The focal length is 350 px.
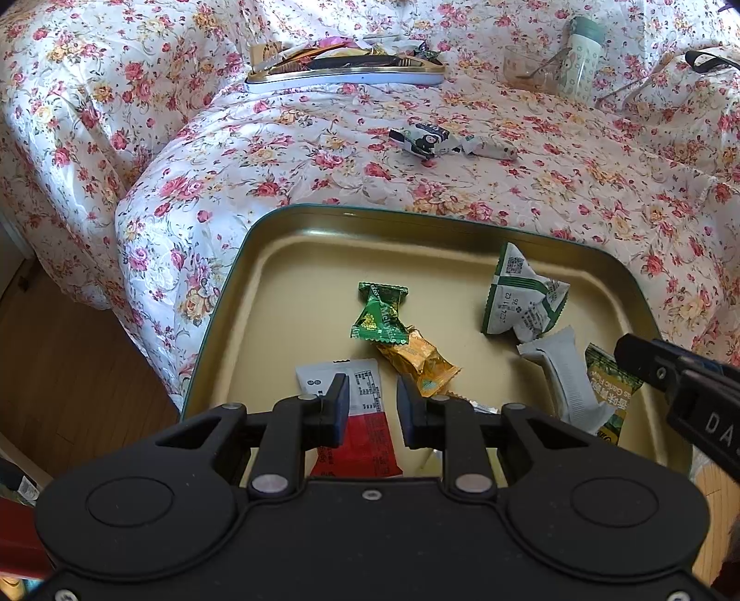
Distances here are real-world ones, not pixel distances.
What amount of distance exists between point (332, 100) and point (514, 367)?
39.0 centimetres

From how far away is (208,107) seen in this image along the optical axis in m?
0.406

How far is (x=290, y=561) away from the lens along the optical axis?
0.041 m

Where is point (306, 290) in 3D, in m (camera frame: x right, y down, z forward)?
(-0.046, -0.008, 0.232)

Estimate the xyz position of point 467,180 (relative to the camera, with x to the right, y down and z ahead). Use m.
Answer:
(0.086, -0.111, 0.296)

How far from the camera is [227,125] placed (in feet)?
1.163

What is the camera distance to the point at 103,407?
2.371 feet

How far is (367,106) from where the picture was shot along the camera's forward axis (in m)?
0.389

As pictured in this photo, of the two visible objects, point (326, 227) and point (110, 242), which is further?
point (110, 242)

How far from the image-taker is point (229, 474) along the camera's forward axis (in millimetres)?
71

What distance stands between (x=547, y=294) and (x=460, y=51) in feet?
1.909

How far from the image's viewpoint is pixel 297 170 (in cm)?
29.7

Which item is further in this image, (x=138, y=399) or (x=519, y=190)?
(x=138, y=399)

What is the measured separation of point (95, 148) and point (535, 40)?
0.735 meters

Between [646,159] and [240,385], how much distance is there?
0.536 metres

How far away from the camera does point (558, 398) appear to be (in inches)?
6.83

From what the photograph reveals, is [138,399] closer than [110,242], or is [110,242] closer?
[110,242]

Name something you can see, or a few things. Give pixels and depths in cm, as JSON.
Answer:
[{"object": "green garlic snack packet", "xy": [609, 392], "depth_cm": 17.9}, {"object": "small white packet", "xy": [492, 149], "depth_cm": 31.4}, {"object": "floral-covered sofa", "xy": [278, 162], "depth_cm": 30.8}, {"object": "plain white packet", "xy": [565, 378], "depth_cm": 17.3}, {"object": "orange packet", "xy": [419, 363], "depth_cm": 18.9}, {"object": "spoon", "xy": [556, 57], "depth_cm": 46.4}]
